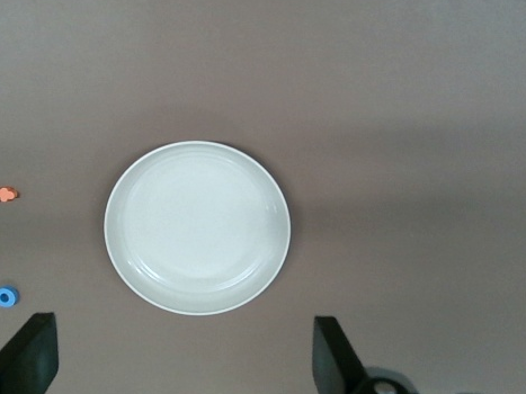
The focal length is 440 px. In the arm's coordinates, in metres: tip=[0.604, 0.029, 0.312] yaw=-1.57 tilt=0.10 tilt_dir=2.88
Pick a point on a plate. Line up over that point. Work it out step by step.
Plate: at (198, 218)
Spot straight below the gripper: (212, 163)
Error right in the picture ≈ -0.015 m
Error up in the picture ≈ -0.064 m
Picture right, in the arm's axes = (cos(yaw), sin(yaw)) = (cos(-1.57), sin(-1.57)) = (0.001, -1.000)
Picture up, in the arm's axes = (-sin(yaw), cos(yaw)) = (1.000, 0.001)
Move = error right * picture right + error up * picture up = -0.015 * (0.001, -1.000) + (-0.064) * (1.000, 0.001) = (-0.064, 0.015) m
Target = tip + move = (0.604, 0.029) + (-0.064, 0.015) = (0.540, 0.044) m
Distance to move = sqrt((-0.064)^2 + 0.015^2) = 0.066 m
Lined up to begin with (within 0.02 m)? 0.066 >= 0.02, so no
